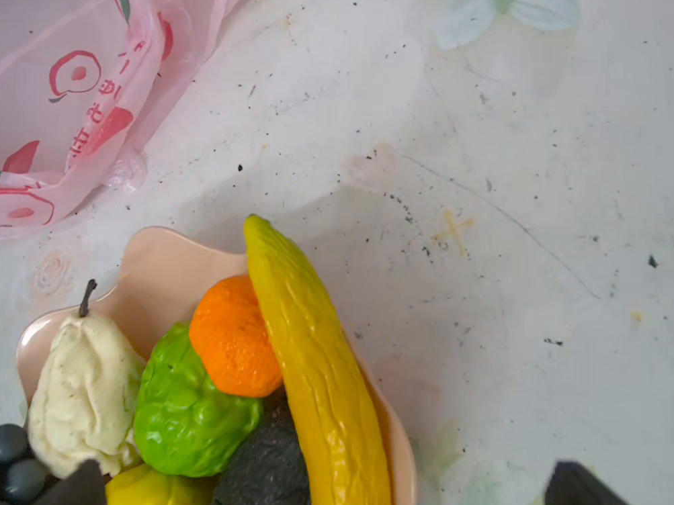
<question>Tell me the gap between the fingertips and the scalloped peach plate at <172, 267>.</question>
<answer>19.2 centimeters</answer>
<question>left or right to line up w/ the orange?</question>
<answer>Left</answer>
<question>From the jaws, how far left or right is the bumpy yellow fruit at <333, 410>?</question>
<answer>0.4 centimeters right</answer>
<question>The bumpy yellow fruit at <333, 410>: still ahead of the fingertips after they advance 11 centimeters in the direction they face? Return a boolean.</question>
<answer>False</answer>
<question>Distance from the jaw tips to the orange along the approach axis?</question>
<answer>9.0 centimeters</answer>
